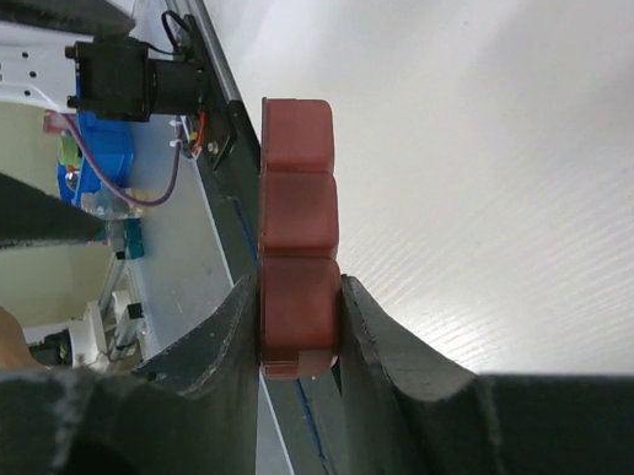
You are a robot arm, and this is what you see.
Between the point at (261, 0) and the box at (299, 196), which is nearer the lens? the box at (299, 196)
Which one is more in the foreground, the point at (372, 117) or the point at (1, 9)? the point at (1, 9)
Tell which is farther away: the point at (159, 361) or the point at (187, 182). the point at (187, 182)
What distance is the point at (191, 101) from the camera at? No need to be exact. 54 centimeters
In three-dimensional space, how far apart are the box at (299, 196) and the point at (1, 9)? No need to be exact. 10 centimeters
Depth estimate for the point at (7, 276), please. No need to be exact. 191 centimeters
